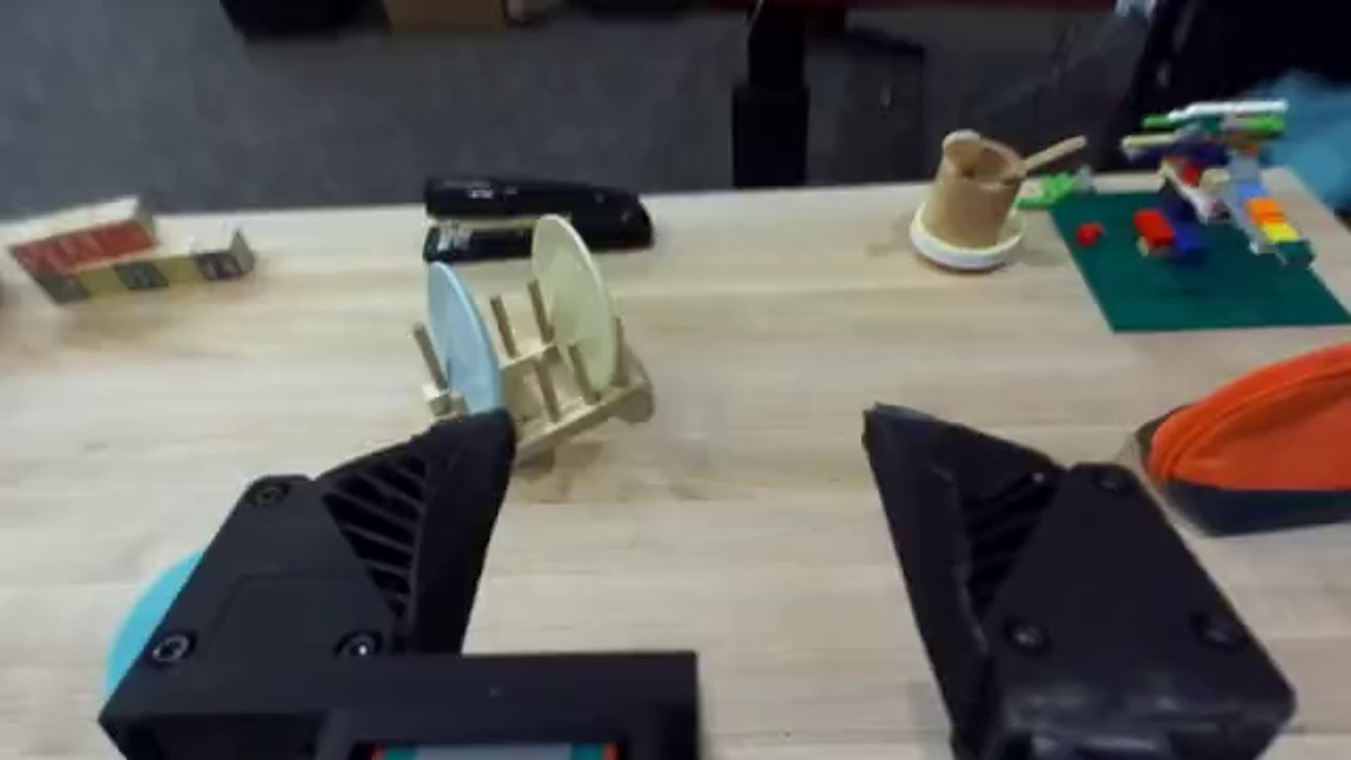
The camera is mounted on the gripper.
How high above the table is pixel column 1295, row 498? 21 mm.
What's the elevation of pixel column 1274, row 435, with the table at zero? 66 mm.
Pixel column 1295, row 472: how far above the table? 46 mm.
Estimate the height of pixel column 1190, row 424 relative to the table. 57 mm.
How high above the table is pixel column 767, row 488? 0 mm.
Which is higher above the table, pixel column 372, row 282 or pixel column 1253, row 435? Pixel column 1253, row 435.
